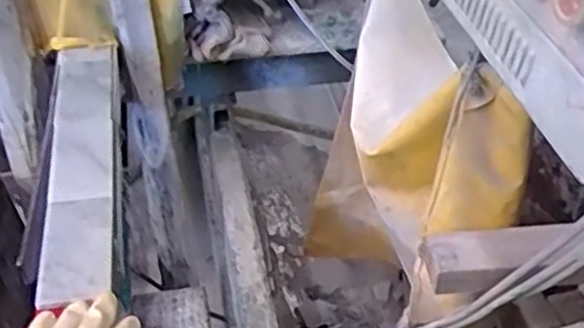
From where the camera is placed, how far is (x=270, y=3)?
1.104 meters

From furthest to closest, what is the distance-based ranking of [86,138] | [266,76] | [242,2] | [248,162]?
[248,162], [266,76], [242,2], [86,138]

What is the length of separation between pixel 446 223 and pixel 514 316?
0.895ft

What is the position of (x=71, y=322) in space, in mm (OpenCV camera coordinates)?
(-207, 149, 684)

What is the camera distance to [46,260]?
734 millimetres

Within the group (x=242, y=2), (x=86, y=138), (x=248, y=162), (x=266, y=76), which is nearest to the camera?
(x=86, y=138)

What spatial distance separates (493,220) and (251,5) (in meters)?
0.480

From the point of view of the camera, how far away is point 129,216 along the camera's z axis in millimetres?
945

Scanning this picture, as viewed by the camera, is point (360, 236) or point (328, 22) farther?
point (360, 236)

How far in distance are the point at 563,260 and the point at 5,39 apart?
0.720 metres

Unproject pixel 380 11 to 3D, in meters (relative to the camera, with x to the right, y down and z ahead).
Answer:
(0.130, -0.224, 1.055)

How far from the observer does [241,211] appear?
1.124 metres

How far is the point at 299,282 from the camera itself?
158.5cm

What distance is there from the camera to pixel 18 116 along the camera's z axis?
0.979 meters

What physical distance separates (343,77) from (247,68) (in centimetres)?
16.3

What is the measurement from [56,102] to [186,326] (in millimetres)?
343

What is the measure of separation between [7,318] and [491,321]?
26.40 inches

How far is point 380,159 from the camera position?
1003mm

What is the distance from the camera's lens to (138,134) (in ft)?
3.429

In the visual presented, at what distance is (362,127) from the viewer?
1042mm

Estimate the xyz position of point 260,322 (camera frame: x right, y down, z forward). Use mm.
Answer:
(-44, 219, 1001)

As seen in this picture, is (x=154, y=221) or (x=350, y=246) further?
(x=350, y=246)
